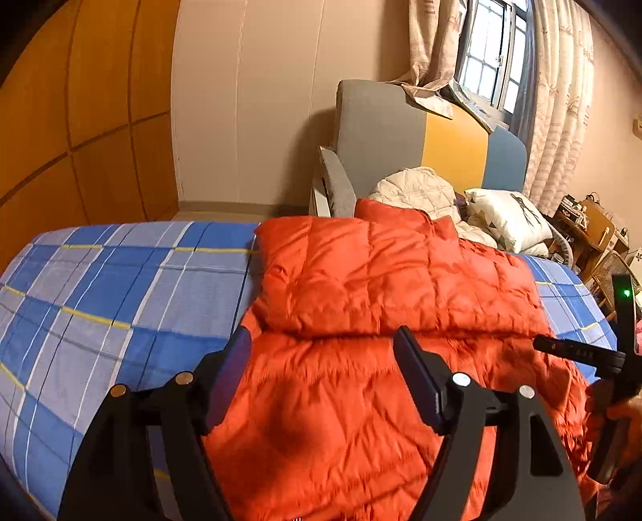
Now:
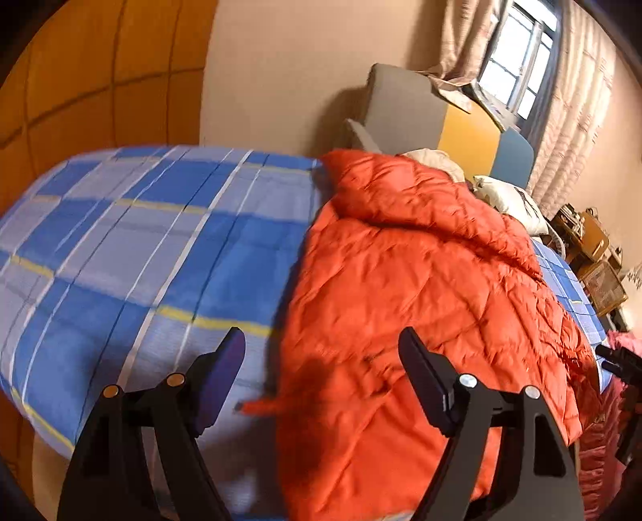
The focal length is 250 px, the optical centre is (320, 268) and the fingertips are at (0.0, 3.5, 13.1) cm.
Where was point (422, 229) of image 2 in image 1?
[371, 336]
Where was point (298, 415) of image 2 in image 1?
out of view
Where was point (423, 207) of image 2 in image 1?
[370, 308]
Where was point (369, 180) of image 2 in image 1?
[301, 269]
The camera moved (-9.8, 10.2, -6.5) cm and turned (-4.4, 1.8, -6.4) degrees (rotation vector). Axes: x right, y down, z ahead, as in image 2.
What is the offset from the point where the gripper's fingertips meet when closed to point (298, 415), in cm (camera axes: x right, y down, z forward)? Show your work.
Match in image 1: out of view, so can't triangulate
Depth ≈ 13.9 cm
Right of the camera ≈ -1.4 cm
Down from the camera ≈ 9.4 cm
Offset = (right, down, depth) - fingertips = (-1.4, 9.4, 13.9) - (0.0, 3.5, 13.1) = (-1.4, 5.9, 0.8) cm
Is that point where the fingertips would close? no
